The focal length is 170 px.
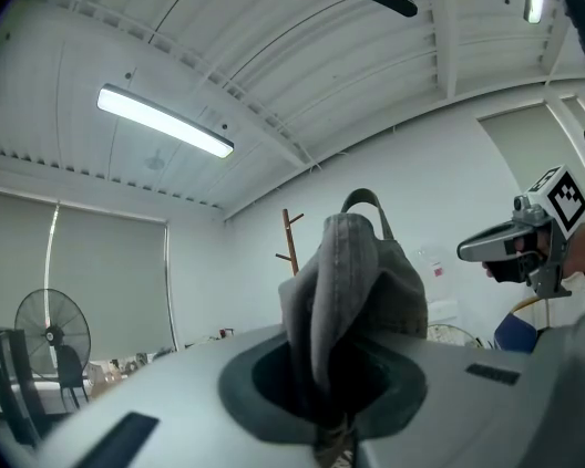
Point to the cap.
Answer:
(362,278)

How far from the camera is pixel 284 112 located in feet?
4.91

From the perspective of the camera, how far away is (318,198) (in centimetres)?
209.7

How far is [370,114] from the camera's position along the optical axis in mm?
1561

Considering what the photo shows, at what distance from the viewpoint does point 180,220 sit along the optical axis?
253.8 centimetres

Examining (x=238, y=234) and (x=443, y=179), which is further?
(x=238, y=234)

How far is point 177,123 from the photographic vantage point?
1.03m

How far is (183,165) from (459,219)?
309.9 cm

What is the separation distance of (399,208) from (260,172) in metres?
1.88

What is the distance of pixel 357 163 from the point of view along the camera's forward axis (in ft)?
6.06

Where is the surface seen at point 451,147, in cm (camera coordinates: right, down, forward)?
(163.0, -94.5, 118.3)

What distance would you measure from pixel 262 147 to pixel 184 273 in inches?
83.18

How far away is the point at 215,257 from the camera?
2.82 meters

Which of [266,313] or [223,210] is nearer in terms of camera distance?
[266,313]

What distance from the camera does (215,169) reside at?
83.51 inches

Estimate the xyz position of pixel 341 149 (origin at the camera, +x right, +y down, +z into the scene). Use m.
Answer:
(0.581, -1.041, 1.868)

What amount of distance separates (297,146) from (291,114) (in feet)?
1.58

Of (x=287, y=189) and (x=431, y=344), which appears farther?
(x=287, y=189)
